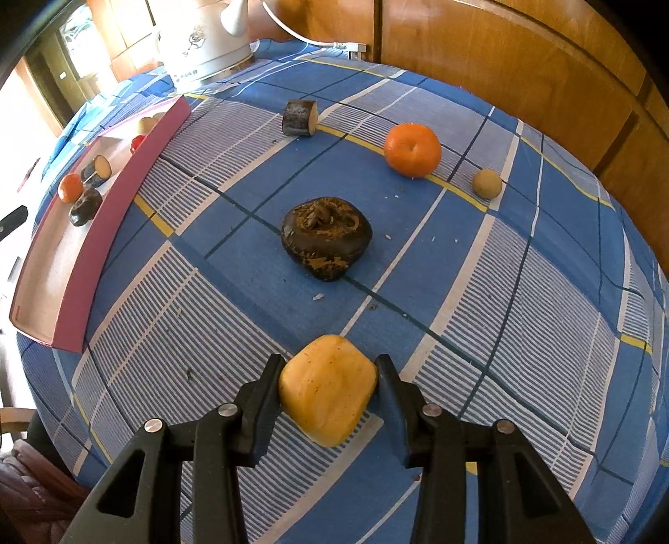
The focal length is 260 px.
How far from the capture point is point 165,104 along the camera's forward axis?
0.683 ft

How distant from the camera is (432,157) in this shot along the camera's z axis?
0.484 feet

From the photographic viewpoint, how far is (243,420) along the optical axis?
0.072 m

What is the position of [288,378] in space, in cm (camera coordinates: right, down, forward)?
(-1.6, 3.4, 9.9)

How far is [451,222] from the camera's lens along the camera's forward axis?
0.156 m

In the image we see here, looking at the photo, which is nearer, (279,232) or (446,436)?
(446,436)

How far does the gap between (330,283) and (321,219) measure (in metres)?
0.036

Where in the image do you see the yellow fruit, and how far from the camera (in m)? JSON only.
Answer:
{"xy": [328, 389], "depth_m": 0.097}

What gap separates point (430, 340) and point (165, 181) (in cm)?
24.3

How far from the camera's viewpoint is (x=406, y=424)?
0.072 m

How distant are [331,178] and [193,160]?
0.437 feet

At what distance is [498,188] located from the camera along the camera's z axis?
15.2 cm

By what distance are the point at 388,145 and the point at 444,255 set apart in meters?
0.085

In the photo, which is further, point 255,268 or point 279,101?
point 279,101

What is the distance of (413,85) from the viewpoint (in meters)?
0.231

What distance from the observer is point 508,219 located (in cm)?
15.5

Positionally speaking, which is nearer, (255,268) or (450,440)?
(450,440)

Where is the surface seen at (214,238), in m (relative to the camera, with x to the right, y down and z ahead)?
(-0.076, -0.036, 0.156)
